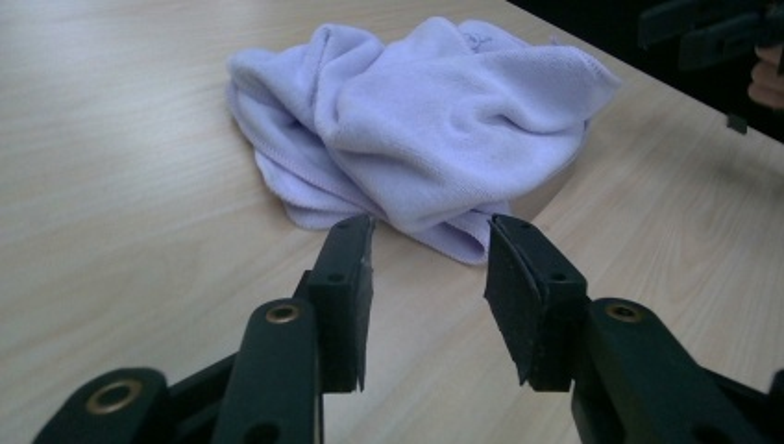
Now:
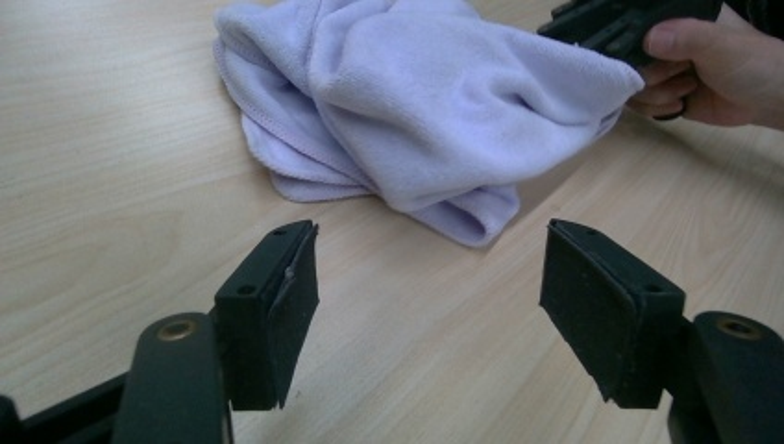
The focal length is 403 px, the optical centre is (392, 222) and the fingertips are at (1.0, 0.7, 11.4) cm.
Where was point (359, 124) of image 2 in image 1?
[363, 159]
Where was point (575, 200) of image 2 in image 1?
[565, 219]
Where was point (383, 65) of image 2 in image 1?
[374, 115]
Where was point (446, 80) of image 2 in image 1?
[433, 115]
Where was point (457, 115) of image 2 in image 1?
[448, 145]
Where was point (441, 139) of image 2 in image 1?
[436, 165]
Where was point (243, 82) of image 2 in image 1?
[255, 121]
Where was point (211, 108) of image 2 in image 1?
[225, 144]
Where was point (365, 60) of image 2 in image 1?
[358, 114]
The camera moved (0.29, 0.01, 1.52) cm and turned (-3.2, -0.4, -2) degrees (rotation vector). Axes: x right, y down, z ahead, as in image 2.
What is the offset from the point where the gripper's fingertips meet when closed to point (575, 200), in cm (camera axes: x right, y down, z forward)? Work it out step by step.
Match in image 1: (565, 219)
Lens distortion: small
With the camera's turn undone = (565, 219) rotated by (3.2, 0.4, 2) degrees = (569, 203)
Parallax in x = 569 - 575 = -6 px, too small to triangulate
Estimated depth ~ 25.1 cm
Right of the camera = (x - centre x) * depth / focal length = (575 - 392) * 25.1 / 403 = 11.4 cm
Down from the camera = (y - centre y) * depth / focal length = (200 - 222) * 25.1 / 403 = -1.4 cm
Offset = (right, down, depth) - fingertips = (11.4, -1.4, 25.1) - (1.0, 0.7, 11.4) = (10.4, -2.1, 13.7) cm
Between the fingers? no
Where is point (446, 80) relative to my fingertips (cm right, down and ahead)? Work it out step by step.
Match in image 1: (433, 115)
Lens distortion: small, but there's too little parallax to triangulate reliably
Estimated depth ~ 18.5 cm
Right of the camera = (x - centre x) * depth / focal length = (446 - 392) * 18.5 / 403 = 2.5 cm
Down from the camera = (y - centre y) * depth / focal length = (80 - 222) * 18.5 / 403 = -6.5 cm
Offset = (right, down, depth) - fingertips = (2.5, -6.5, 18.5) - (1.0, 0.7, 11.4) = (1.5, -7.2, 7.1) cm
Between the fingers? no
